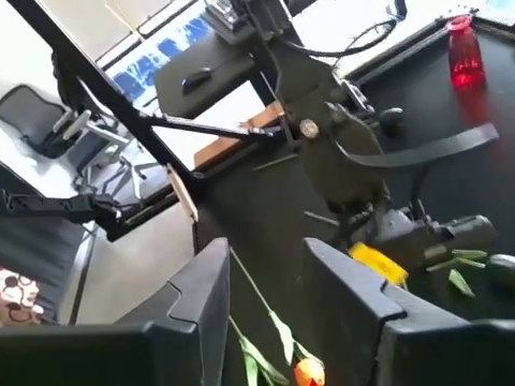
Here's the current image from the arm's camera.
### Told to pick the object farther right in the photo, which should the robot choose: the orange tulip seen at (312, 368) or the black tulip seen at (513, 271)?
The black tulip.

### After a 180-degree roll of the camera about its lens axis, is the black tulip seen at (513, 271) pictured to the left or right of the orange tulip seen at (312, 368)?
Left.

